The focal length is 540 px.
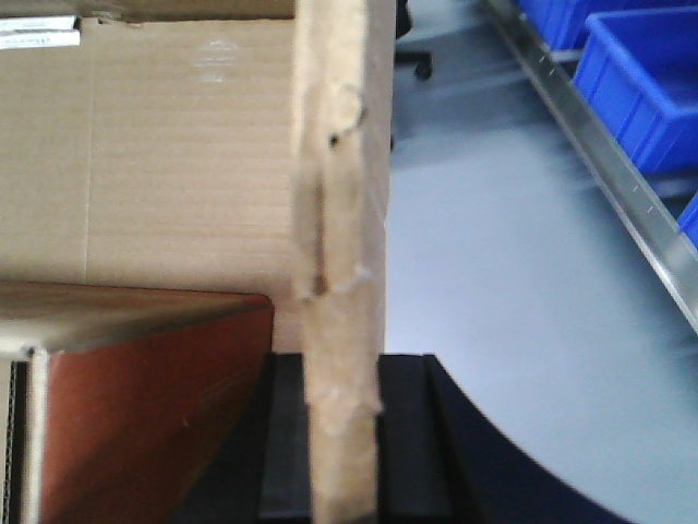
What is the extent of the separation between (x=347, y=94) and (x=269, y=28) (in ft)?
0.759

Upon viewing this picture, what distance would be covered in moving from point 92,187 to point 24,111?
2.35 inches

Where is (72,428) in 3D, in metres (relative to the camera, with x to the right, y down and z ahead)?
(-0.069, 0.046, 0.138)

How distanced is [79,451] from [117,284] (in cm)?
14.5

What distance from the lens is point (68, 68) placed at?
0.296 metres

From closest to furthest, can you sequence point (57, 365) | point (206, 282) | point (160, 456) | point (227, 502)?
1. point (227, 502)
2. point (57, 365)
3. point (160, 456)
4. point (206, 282)

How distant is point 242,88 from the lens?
11.17 inches

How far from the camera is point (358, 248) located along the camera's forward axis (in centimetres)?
7.9

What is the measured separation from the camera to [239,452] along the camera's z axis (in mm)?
81

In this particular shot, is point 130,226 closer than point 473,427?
No

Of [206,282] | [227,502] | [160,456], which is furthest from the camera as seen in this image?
[206,282]

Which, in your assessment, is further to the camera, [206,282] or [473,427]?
[206,282]

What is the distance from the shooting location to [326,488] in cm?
7.6

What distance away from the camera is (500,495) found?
6.7cm

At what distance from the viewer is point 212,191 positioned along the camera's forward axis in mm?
281

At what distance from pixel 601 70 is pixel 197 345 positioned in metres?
1.099

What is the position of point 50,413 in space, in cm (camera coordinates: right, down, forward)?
(-7.2, 4.0, 13.2)

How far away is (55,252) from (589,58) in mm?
1065

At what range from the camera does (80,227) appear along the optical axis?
0.287 m

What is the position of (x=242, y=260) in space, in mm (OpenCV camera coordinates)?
(-53, 8, 272)

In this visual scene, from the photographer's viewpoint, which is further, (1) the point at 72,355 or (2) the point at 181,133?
(2) the point at 181,133

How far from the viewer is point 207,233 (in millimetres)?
278

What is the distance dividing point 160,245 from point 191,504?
0.225m
